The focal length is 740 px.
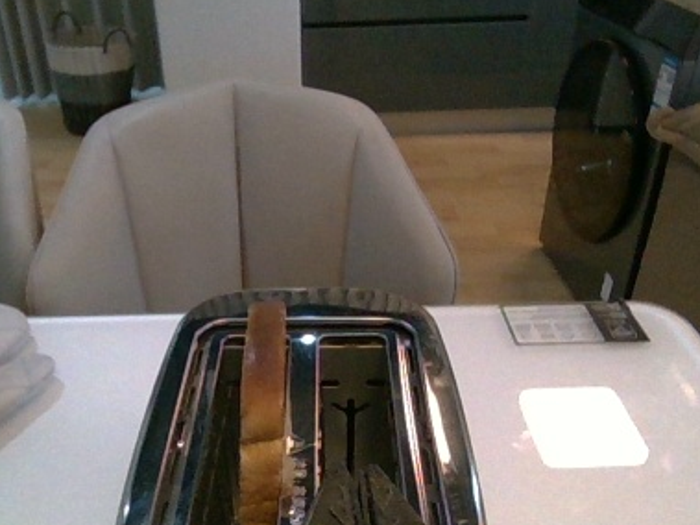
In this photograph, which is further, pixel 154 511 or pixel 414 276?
pixel 414 276

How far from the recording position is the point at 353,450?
1.468 feet

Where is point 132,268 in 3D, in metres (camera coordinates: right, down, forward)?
(-0.262, 0.008, 0.871)

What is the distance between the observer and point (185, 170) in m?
0.898

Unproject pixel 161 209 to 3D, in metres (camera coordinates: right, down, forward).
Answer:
(-0.229, -0.064, 0.887)

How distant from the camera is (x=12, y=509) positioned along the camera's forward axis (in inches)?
20.60

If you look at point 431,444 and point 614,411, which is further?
point 614,411

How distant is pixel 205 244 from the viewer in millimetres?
914

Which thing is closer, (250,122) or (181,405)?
(181,405)

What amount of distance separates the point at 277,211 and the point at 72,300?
27.2 centimetres

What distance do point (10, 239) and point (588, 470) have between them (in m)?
0.673

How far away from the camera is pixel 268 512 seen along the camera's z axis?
309 mm

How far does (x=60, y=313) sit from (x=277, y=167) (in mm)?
315

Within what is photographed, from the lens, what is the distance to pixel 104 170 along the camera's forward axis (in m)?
0.850

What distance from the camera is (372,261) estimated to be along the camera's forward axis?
0.905m

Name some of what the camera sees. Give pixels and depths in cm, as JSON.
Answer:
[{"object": "bread", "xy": [261, 409], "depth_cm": 31.1}]

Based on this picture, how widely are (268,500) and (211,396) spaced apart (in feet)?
0.248

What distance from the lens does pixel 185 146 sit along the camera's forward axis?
89.8 cm
